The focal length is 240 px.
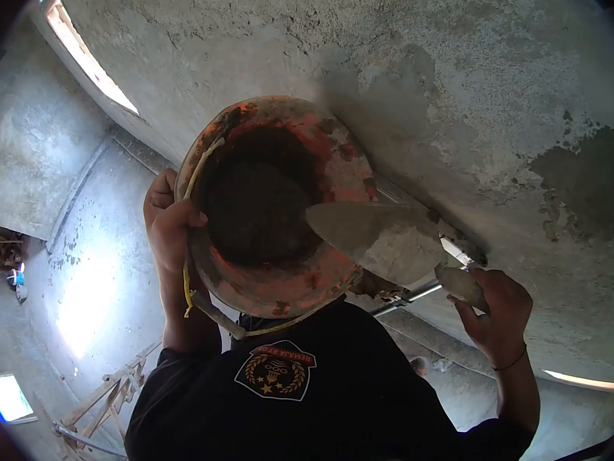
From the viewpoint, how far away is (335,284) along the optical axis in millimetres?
346

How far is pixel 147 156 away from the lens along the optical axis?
2.091 m

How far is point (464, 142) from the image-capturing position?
218 millimetres

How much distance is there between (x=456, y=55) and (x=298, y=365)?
349 mm

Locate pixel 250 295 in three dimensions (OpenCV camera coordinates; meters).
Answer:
(-0.071, 0.081, 0.282)

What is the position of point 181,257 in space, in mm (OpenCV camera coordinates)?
(-126, 26, 212)

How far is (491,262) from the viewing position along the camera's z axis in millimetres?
383

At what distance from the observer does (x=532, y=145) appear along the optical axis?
0.470 feet

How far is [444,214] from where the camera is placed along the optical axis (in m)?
0.378

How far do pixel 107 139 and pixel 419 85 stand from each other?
326.1cm

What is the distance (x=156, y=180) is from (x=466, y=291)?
373 mm

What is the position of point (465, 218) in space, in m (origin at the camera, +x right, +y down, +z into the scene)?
(0.275, -0.021, 0.344)

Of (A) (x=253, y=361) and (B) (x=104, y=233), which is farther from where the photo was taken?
(B) (x=104, y=233)

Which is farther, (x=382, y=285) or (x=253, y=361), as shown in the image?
(x=382, y=285)

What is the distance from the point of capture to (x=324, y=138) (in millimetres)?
342

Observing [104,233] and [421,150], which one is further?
[104,233]

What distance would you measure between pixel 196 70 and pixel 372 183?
16.88 inches

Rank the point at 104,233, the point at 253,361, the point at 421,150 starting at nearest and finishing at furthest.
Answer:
the point at 253,361 < the point at 421,150 < the point at 104,233

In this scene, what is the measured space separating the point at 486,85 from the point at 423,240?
0.178 metres

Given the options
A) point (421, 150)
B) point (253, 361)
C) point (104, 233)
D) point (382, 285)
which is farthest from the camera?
point (104, 233)

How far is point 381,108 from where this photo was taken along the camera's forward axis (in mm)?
262

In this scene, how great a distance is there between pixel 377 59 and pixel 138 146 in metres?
2.736

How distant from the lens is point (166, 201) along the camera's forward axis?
222 millimetres
